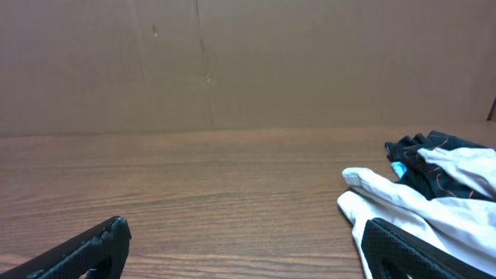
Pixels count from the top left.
* **the white garment @ (452,222) offset from the jaw tips along pointing direction (mm):** 134
* **hand lateral shift for the white garment @ (452,222) (mm; count right as positive):** +219
